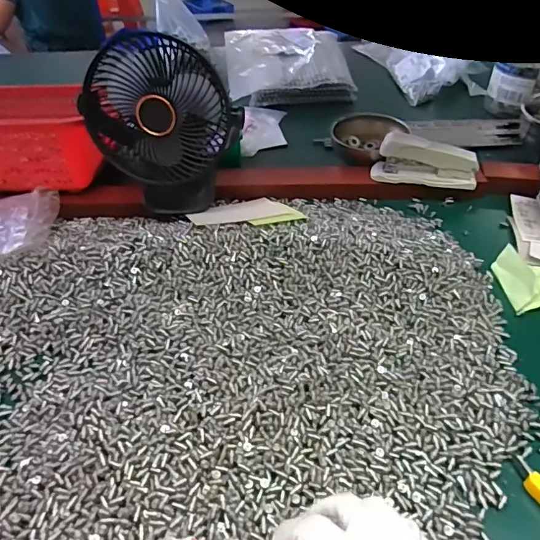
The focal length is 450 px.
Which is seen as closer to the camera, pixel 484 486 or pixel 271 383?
pixel 484 486

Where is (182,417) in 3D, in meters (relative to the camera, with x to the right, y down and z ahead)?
(-0.068, 0.115, 0.349)

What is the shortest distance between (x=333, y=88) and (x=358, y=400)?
0.60 metres

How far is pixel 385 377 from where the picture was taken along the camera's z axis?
1.232ft

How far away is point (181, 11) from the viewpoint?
31.04 inches

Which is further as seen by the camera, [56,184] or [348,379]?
[56,184]

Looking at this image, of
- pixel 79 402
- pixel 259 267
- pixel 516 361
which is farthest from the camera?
pixel 259 267

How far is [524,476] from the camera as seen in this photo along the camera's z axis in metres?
0.32

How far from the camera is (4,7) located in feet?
6.38

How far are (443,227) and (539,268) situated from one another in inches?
4.40

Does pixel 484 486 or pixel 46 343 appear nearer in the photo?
pixel 484 486

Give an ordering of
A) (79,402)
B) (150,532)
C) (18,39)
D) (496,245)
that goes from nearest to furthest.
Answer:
1. (150,532)
2. (79,402)
3. (496,245)
4. (18,39)

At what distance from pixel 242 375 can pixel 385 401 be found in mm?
119

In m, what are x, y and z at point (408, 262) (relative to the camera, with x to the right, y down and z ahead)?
(0.140, -0.007, 0.455)

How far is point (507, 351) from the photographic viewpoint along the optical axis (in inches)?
15.69

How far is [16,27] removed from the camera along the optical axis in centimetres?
216.8

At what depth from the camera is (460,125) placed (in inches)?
27.77

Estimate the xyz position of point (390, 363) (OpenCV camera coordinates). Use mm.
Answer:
(105, 81, 388)

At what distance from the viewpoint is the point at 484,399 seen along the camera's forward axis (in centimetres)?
36.3

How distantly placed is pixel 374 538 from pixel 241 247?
0.976 feet

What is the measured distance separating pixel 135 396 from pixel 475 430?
273 mm

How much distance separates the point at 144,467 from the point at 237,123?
1.090 feet

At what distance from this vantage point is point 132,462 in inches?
12.59
